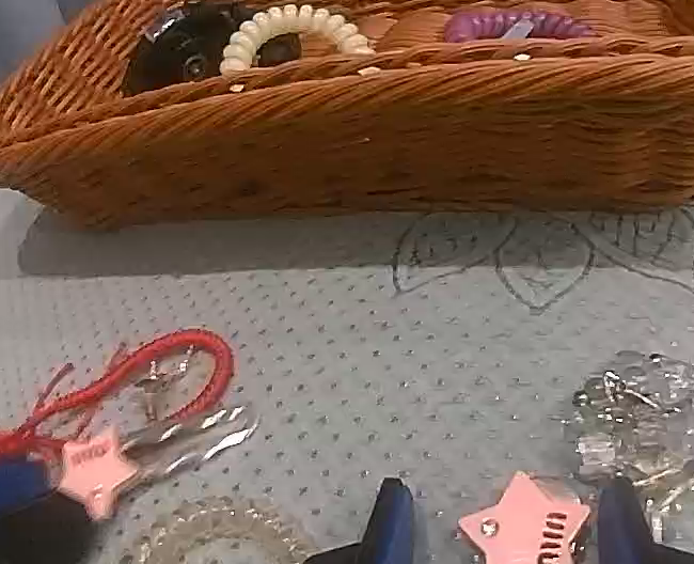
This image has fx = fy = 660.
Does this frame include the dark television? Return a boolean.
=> False
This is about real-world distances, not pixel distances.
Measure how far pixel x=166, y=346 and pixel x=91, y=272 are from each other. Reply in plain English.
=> Looks like 6.8 cm.
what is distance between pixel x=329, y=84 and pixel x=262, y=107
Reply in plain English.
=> Approximately 1.7 cm.
